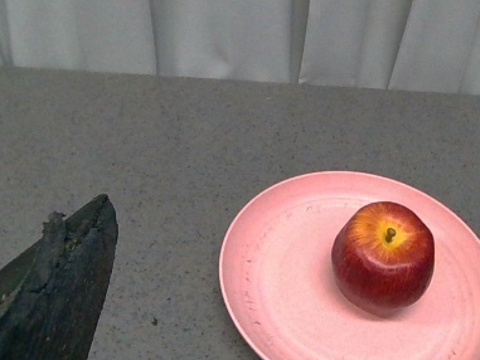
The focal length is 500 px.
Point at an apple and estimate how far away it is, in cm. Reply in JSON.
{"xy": [382, 253], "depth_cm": 36.5}
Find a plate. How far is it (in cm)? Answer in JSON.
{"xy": [357, 358], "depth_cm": 36.8}
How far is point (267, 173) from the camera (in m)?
0.542
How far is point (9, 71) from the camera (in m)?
0.690
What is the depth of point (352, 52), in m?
0.679
